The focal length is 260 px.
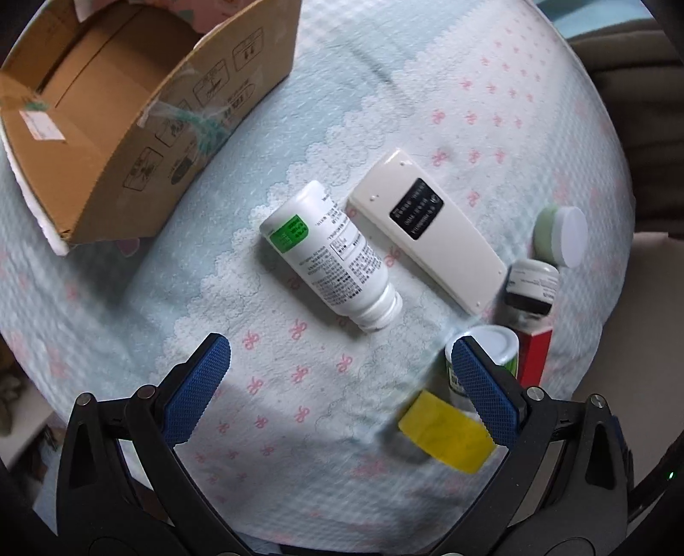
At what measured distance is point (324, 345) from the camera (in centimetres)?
18.0

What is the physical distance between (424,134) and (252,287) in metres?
0.17

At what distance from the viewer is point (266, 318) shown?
170mm

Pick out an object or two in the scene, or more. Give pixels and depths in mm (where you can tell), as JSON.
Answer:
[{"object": "cardboard box", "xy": [107, 128]}, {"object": "yellow tape roll", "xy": [449, 432], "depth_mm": 154}, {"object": "white remote", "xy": [428, 231], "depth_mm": 179}]

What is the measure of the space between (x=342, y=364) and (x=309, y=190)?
0.12 metres

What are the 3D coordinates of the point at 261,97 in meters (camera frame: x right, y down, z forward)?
(-0.053, -0.113, 0.145)

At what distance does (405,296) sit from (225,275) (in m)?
0.13

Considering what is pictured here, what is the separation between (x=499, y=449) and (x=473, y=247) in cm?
30.0

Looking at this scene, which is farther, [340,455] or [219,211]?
[340,455]

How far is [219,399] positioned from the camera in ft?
0.55

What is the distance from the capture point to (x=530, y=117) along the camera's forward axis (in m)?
0.20

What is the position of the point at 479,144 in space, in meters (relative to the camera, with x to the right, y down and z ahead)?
(0.119, -0.104, 0.185)

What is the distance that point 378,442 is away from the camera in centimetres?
20.3

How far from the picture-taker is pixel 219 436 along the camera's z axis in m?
0.17

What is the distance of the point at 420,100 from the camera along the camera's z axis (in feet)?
0.56

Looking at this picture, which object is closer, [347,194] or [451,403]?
[347,194]

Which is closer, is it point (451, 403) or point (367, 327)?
point (367, 327)

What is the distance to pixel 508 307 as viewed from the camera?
0.22 metres
